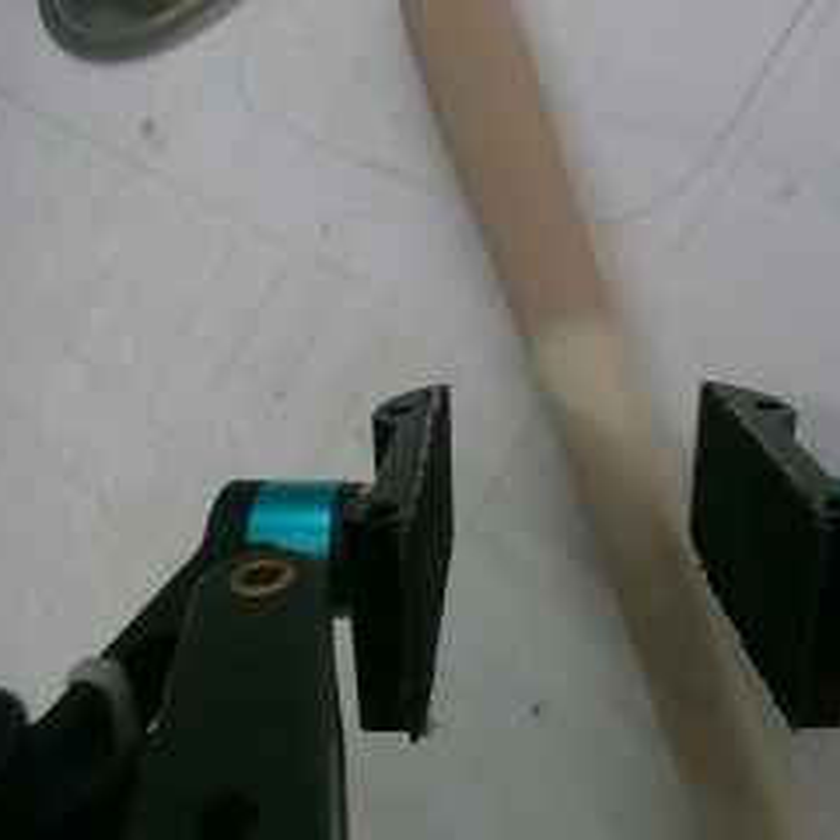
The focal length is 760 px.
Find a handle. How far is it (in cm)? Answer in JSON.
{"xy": [579, 369], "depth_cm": 13.6}
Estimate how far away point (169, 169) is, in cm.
21.0
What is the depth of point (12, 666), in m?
0.186
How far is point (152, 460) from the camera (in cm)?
18.3
